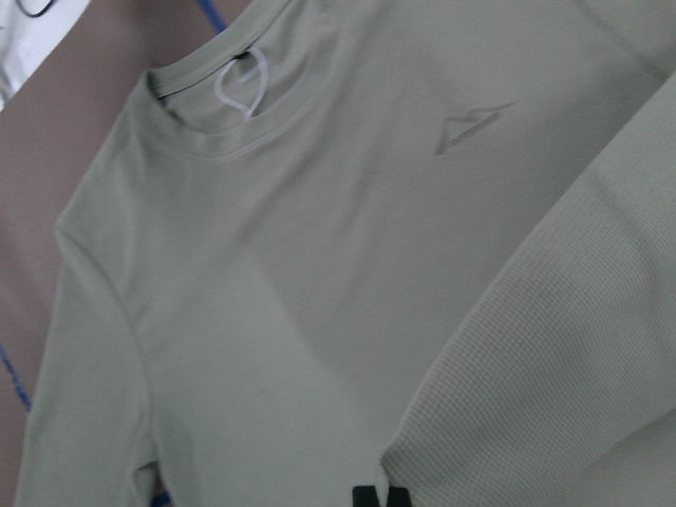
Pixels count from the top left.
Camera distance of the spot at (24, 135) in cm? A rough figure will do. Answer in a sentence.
The spot at (24, 135) lies at roughly 47 cm from the camera.
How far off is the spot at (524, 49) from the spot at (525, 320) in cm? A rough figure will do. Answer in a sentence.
Taking depth into account, the spot at (525, 320) and the spot at (524, 49) are 20 cm apart.
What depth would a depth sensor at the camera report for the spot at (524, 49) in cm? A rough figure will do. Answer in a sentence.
The spot at (524, 49) appears at a camera distance of 31 cm.
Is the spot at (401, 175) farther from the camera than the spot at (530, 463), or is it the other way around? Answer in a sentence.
Between the spot at (401, 175) and the spot at (530, 463), the object deeper in the scene is the spot at (401, 175).
